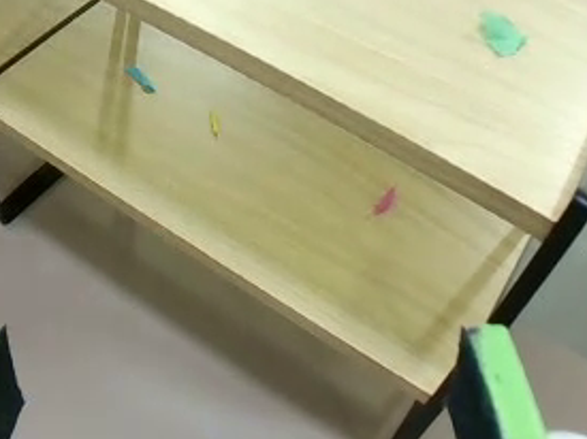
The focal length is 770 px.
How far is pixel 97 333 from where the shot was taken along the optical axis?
2.042 feet

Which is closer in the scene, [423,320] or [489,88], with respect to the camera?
[489,88]

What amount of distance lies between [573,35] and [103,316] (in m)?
0.431

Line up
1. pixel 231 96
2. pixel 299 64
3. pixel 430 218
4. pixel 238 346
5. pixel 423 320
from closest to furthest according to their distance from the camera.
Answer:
pixel 299 64
pixel 423 320
pixel 430 218
pixel 231 96
pixel 238 346

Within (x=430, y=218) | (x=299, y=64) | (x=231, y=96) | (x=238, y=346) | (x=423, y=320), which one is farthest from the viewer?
(x=238, y=346)

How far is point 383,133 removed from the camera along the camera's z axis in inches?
13.26

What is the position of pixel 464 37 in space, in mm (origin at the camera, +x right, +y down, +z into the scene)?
(87, -90, 375)

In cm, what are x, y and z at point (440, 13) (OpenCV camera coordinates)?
(7.7, -10.4, 38.2)

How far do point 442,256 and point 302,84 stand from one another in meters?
0.214

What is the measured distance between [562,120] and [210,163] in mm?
263

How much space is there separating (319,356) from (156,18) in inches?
14.09

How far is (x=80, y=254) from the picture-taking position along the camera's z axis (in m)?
0.662

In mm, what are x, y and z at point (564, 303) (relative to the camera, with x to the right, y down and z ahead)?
(621, 198, 1696)

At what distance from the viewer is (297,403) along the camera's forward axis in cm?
61.1

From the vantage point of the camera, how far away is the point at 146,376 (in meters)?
0.607

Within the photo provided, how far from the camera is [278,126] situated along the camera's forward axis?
1.862 feet

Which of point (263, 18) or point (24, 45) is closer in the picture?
point (263, 18)

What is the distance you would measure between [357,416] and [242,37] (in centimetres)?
36.4

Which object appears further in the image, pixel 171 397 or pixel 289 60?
pixel 171 397

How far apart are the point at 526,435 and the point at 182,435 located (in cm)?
50.9

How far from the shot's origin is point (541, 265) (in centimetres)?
33.4

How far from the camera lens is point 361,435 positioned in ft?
1.980

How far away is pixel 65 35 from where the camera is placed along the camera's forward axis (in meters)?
0.596
